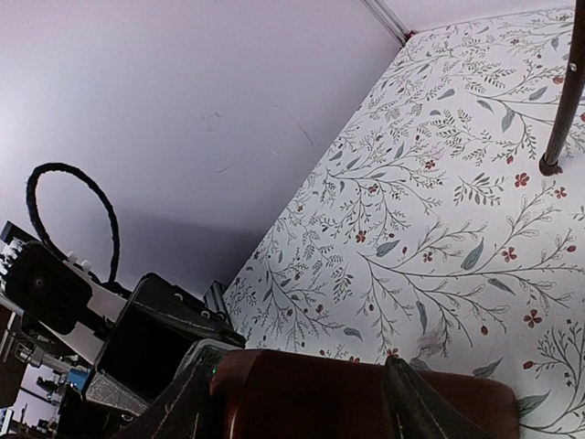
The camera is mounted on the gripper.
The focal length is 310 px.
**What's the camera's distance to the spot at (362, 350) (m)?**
It's roughly 0.294 m from the lens.

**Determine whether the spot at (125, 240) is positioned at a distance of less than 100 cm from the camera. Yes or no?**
Yes

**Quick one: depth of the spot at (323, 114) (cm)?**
I'd estimate 65.3 cm.

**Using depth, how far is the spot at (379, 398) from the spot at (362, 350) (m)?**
Roughly 0.208 m.

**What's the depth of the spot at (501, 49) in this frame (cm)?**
Looks like 34.3 cm.

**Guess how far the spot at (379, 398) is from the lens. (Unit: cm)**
Depth: 10.1 cm.

